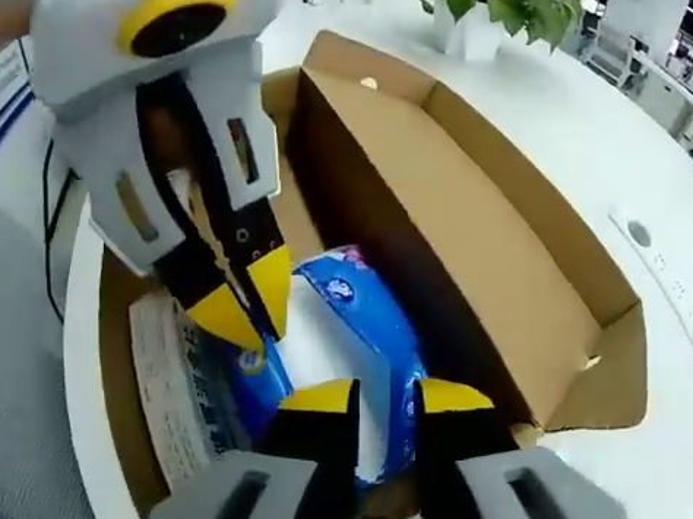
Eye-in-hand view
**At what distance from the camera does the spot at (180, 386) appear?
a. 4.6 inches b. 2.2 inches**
a

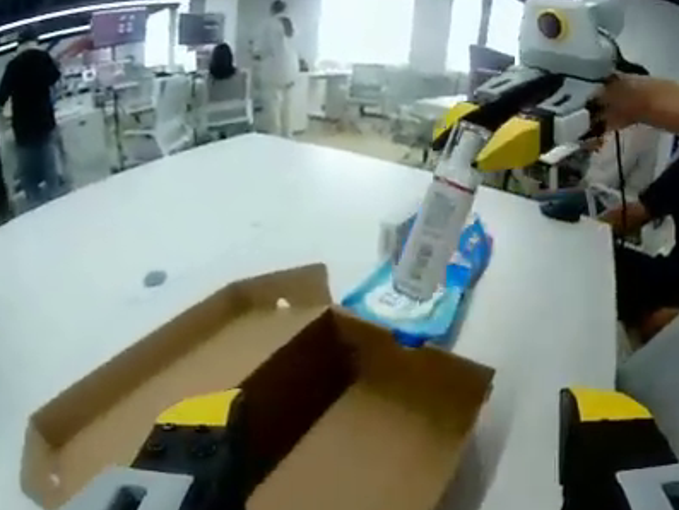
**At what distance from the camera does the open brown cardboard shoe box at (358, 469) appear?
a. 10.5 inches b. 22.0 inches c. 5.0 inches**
a

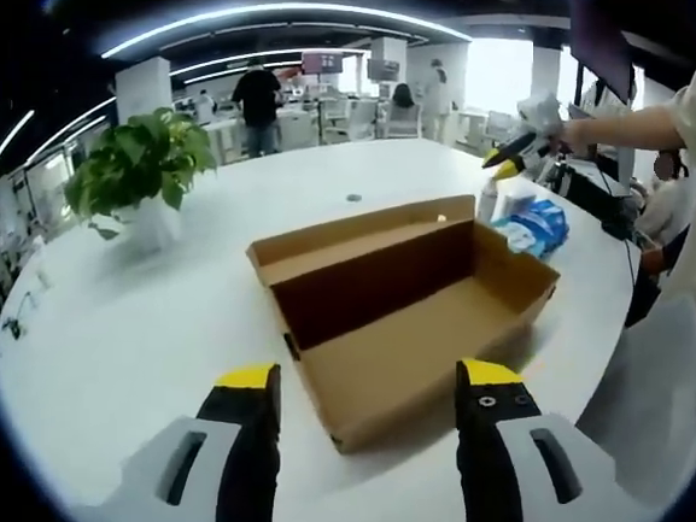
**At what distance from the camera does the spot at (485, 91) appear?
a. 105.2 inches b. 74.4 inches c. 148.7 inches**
c

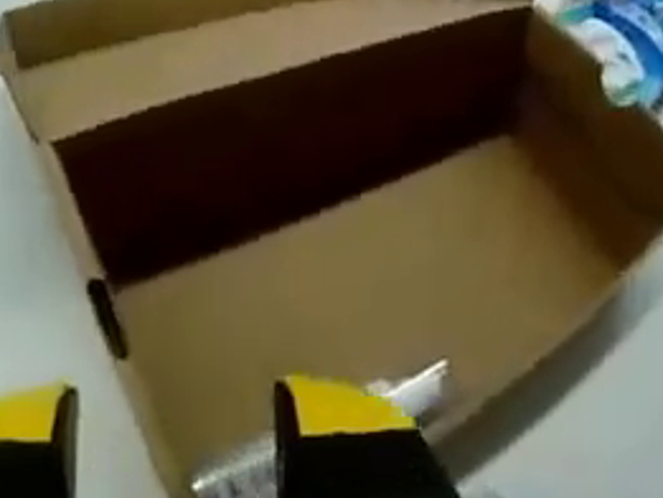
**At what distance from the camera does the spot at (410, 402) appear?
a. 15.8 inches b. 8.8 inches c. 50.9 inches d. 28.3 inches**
b

